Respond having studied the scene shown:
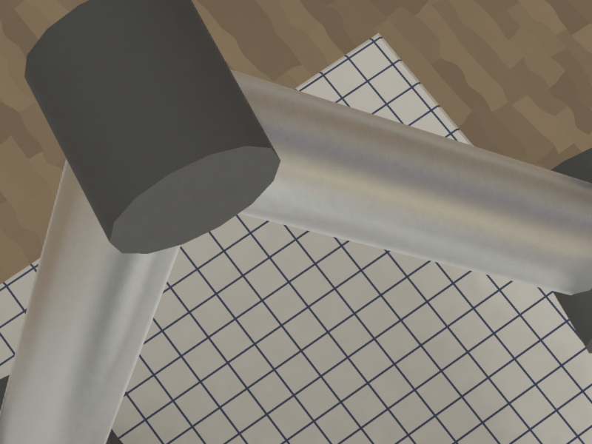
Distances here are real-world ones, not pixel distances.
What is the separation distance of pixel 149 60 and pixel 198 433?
1.362ft

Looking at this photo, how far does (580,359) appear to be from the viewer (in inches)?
42.86

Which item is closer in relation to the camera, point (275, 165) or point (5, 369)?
point (275, 165)

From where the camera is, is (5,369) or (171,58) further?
(5,369)

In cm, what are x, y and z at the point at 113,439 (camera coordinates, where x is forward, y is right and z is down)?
(104.1, -8.8, 10.5)

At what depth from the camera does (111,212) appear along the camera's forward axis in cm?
69.0

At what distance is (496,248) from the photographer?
0.829 meters

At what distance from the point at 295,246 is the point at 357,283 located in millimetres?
38

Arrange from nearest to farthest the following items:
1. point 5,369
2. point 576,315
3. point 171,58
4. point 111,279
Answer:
point 171,58 < point 111,279 < point 576,315 < point 5,369

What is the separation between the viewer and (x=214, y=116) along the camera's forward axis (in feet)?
2.259

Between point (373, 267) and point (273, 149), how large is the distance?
16.08 inches

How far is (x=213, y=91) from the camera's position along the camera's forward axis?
694 millimetres

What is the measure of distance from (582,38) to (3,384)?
3.442ft

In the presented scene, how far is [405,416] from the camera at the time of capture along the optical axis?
42.45 inches

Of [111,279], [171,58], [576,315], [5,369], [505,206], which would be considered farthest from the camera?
[5,369]

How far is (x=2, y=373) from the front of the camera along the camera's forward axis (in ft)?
3.573

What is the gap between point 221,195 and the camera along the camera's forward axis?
2.339ft

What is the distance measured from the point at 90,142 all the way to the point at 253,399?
40.8 cm

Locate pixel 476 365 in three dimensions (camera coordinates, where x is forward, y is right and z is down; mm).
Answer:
(1088, 91, 73)

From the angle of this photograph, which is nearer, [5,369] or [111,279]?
[111,279]

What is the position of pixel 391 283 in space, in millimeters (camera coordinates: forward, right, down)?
(1105, 49, 32)

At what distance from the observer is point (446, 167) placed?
2.619 feet

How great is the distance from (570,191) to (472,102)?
1.027m
